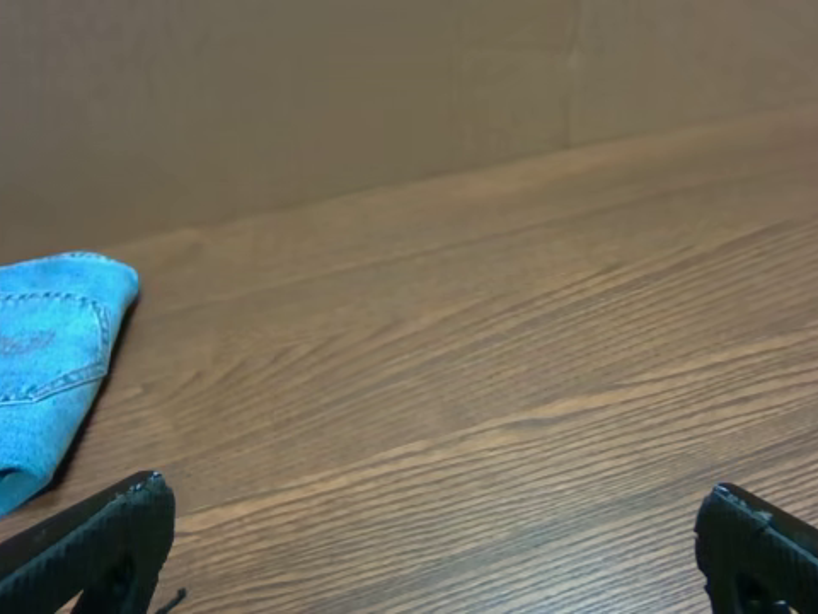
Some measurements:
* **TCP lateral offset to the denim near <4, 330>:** 11.3 inches left.
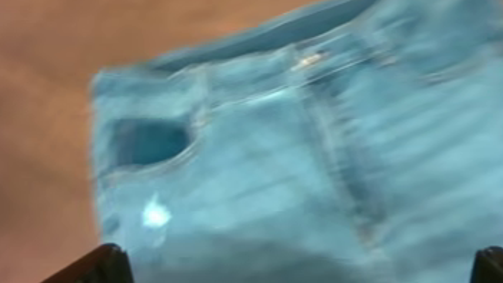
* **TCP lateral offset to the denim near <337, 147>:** 1.2 inches right.
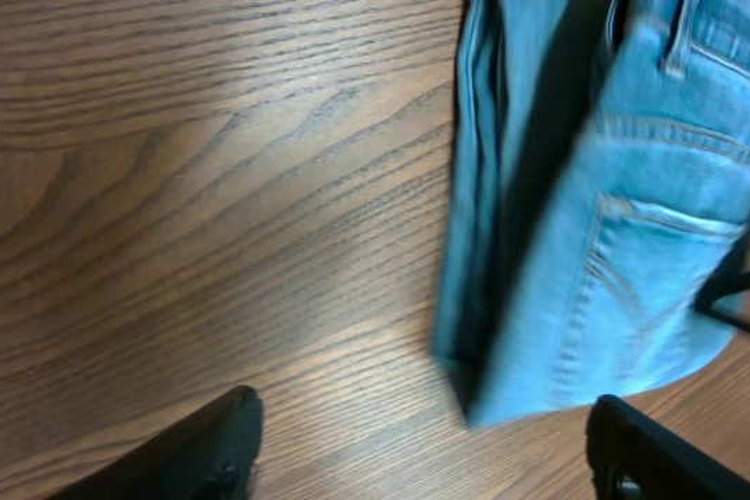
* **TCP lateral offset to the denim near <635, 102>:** 4.6 inches right.
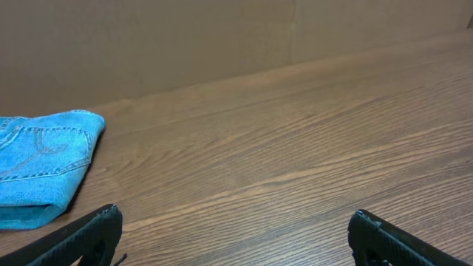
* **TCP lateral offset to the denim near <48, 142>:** 11.3 inches left.
